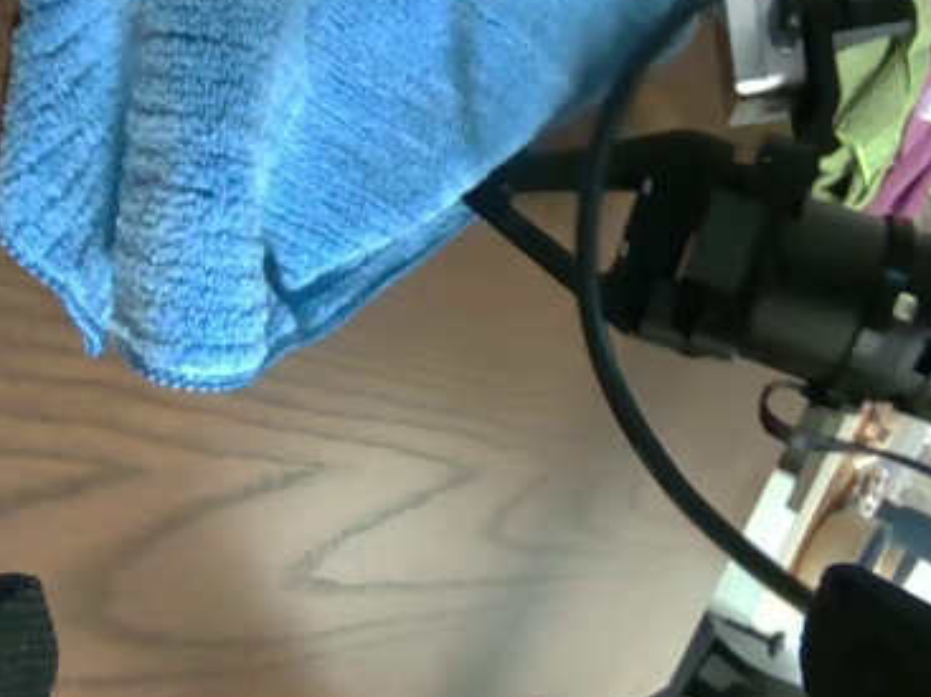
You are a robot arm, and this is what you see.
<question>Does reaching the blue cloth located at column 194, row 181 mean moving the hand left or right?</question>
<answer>Left, that's it.</answer>
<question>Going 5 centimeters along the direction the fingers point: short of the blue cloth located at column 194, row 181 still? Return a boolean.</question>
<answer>True</answer>
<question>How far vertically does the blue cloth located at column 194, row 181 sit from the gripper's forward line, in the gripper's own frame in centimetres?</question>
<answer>Roughly 2.6 centimeters up.</answer>
